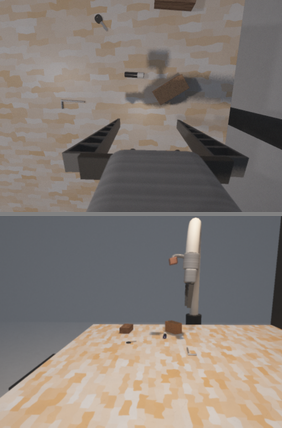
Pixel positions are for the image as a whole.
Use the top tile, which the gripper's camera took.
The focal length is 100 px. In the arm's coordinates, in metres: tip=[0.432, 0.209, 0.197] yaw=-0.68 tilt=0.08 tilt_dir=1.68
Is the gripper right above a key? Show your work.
Key: pixel (100, 21)
Spot straight below the gripper: (148, 108)
Gap right in the picture ≈ -0.128 m
Gap up in the picture ≈ 0.222 m
Picture right, in the arm's axes = (cos(yaw), sin(yaw)) = (cos(-0.68), sin(-0.68)) = (0.778, -0.629)
Picture up, in the arm's axes = (-sin(yaw), cos(yaw)) = (0.629, 0.778)
Move = gap right × picture right + gap up × picture up = -0.128 × (0.778, -0.629) + 0.222 × (0.629, 0.778) = (0.040, 0.253) m
New position = tip + move = (0.432, 0.209) + (0.040, 0.253) = (0.472, 0.462) m
Distance to move = √(0.040² + 0.253²) = 0.256 m
Lined up (within 0.02 m)? 0.256 ≥ 0.02, so no
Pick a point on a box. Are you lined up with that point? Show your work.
Box: pixel (170, 89)
Spot straight below the gripper: (148, 108)
Gap right in the picture ≈ 0.049 m
Gap up in the picture ≈ 0.056 m
Picture right, in the arm's axes = (cos(yaw), sin(yaw)) = (cos(-0.68), sin(-0.68)) = (0.778, -0.629)
Picture up, in the arm's axes = (-sin(yaw), cos(yaw)) = (0.629, 0.778)
Move = gap right × picture right + gap up × picture up = 0.049 × (0.778, -0.629) + 0.056 × (0.629, 0.778) = (0.073, 0.013) m
New position = tip + move = (0.432, 0.209) + (0.073, 0.013) = (0.505, 0.222) m
Distance to move = √(0.073² + 0.013²) = 0.074 m
Lined up (within 0.02 m)? 0.074 ≥ 0.02, so no
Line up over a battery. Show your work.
Battery: pixel (134, 74)
Spot straight below the gripper: (148, 108)
Gap right in the picture ≈ -0.040 m
Gap up in the picture ≈ 0.091 m
Picture right, in the arm's axes = (cos(yaw), sin(yaw)) = (cos(-0.68), sin(-0.68)) = (0.778, -0.629)
Picture up, in the arm's axes = (-sin(yaw), cos(yaw)) = (0.629, 0.778)
Move = gap right × picture right + gap up × picture up = -0.040 × (0.778, -0.629) + 0.091 × (0.629, 0.778) = (0.026, 0.096) m
New position = tip + move = (0.432, 0.209) + (0.026, 0.096) = (0.458, 0.305) m
Distance to move = √(0.026² + 0.096²) = 0.099 m
Lined up already (within 0.02 m)? 0.099 ≥ 0.02, so no
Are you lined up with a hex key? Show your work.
Hex key: pixel (69, 101)
Spot straight below the gripper: (148, 108)
Gap right in the picture ≈ -0.232 m
Gap up in the picture ≈ 0.016 m
Picture right, in the arm's axes = (cos(yaw), sin(yaw)) = (cos(-0.68), sin(-0.68)) = (0.778, -0.629)
Picture up, in the arm's axes = (-sin(yaw), cos(yaw)) = (0.629, 0.778)
Move = gap right × picture right + gap up × picture up = -0.232 × (0.778, -0.629) + 0.016 × (0.629, 0.778) = (-0.170, 0.158) m
New position = tip + move = (0.432, 0.209) + (-0.170, 0.158) = (0.262, 0.367) m
Distance to move = √((-0.170)² + 0.158²) = 0.232 m
Lined up (within 0.02 m)? 0.232 ≥ 0.02, so no
